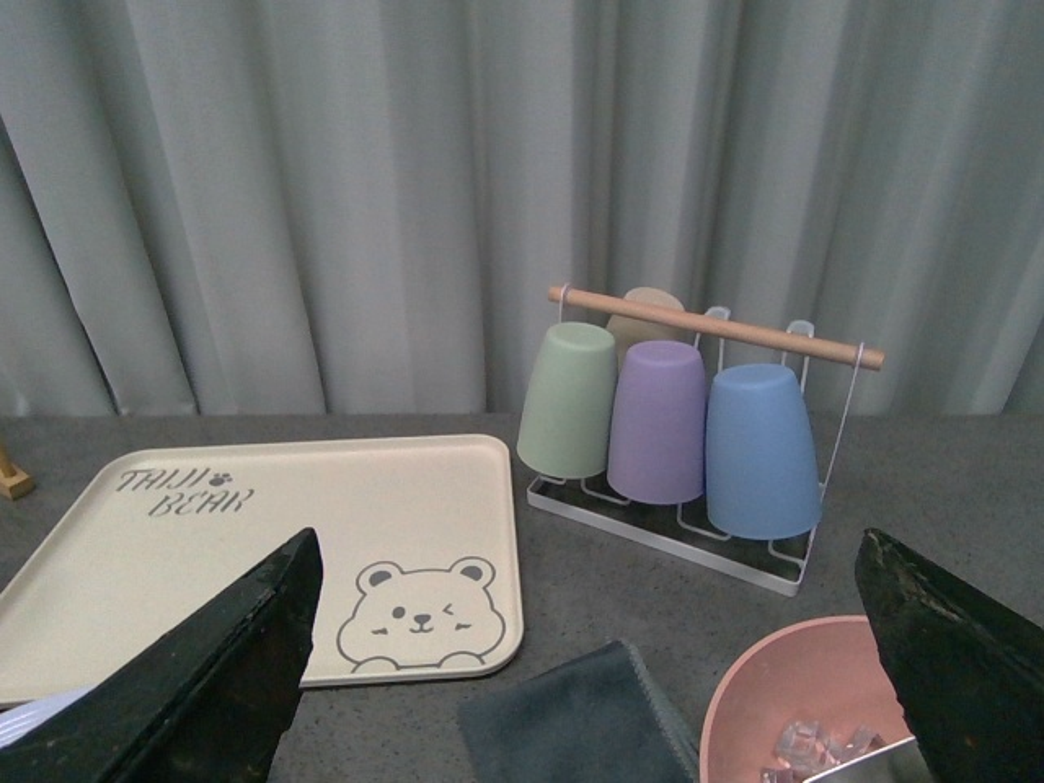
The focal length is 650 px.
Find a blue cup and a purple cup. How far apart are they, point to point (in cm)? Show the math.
Blue cup: at (762, 473), depth ≈ 42.1 cm
Purple cup: at (661, 387), depth ≈ 44.4 cm
Difference across the image ≈ 8.3 cm
Depth difference = 44.4 − 42.1 = 2.3 cm
Total distance = √(difference across the image² + depth difference²) = √(8.3² + 2.3²) = 8.6 cm
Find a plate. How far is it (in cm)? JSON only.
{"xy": [411, 514], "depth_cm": 55.1}
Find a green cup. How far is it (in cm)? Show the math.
Pixel: (566, 411)
Opposite edges: (559, 477), (577, 323)
Size in the image = √((577 − 559)² + (477 − 323)²) = 155 px
Physical size ≈ 11.9 cm
Distance = focal length × physical size / size in the image = 650 × 11.9 / 155 = 49.9 cm
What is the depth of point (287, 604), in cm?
8.6
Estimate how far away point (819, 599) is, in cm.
47.0
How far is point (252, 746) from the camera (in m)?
0.080
